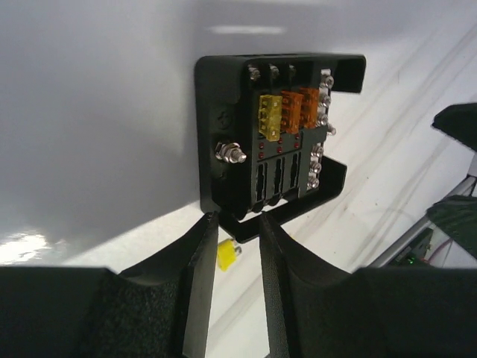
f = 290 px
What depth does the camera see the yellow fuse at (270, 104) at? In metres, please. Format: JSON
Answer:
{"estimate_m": 0.128}
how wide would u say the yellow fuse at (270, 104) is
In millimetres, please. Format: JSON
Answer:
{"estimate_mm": 10}
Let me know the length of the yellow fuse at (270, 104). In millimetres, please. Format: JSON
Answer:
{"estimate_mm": 20}
